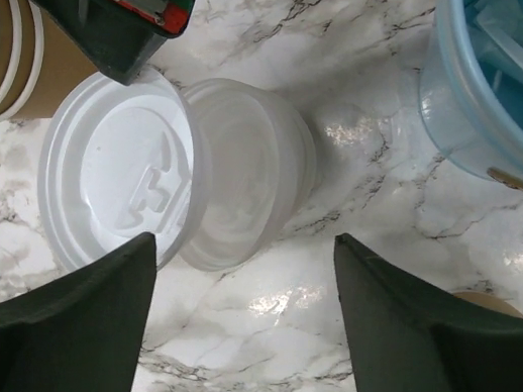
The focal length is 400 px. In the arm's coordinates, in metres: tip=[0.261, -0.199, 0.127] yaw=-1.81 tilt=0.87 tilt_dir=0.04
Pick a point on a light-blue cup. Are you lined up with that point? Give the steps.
Light-blue cup: at (507, 137)
Spot straight below the gripper: (290, 222)
Offset right in the image ≈ 0.076 m
Offset up in the image ≈ 0.034 m
Image right, in the arm's axes = (cos(yaw), sin(yaw)) = (cos(-1.81), sin(-1.81)) = (-0.237, -0.972)
Image up, in the arm's axes = (-sin(yaw), cos(yaw)) = (0.972, -0.237)
Move = offset right · image right + offset up · image up = 0.076 · (-0.237, -0.972) + 0.034 · (0.972, -0.237) = (0.015, -0.082) m
Target = tip + move = (0.261, -0.199) + (0.015, -0.082) = (0.276, -0.281) m
Distance to move = √(0.015² + (-0.082)²) = 0.083 m
Lined up (within 0.02 m)? 0.083 ≥ 0.02, so no
